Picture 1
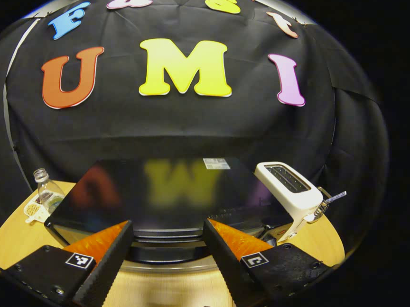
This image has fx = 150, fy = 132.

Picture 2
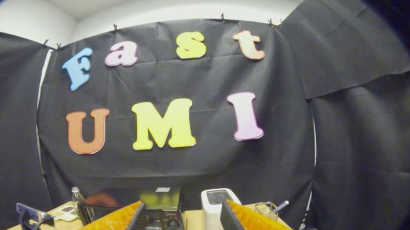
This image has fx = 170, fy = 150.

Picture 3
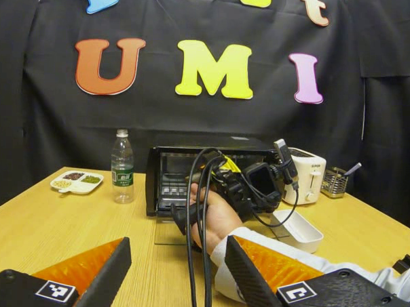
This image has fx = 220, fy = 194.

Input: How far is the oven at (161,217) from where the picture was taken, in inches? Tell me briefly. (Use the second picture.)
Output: The camera is 14.9 inches from the oven at (161,217).
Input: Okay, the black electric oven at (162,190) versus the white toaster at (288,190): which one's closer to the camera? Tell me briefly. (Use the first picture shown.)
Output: The black electric oven is closest.
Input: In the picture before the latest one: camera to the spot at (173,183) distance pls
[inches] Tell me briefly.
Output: 32.0 inches, roughly.
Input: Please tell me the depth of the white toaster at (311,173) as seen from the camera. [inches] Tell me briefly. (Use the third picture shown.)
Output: 21.0 inches, roughly.
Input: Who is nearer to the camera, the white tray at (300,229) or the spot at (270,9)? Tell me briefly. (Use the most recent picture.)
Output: Pretty sure it's the white tray at (300,229).
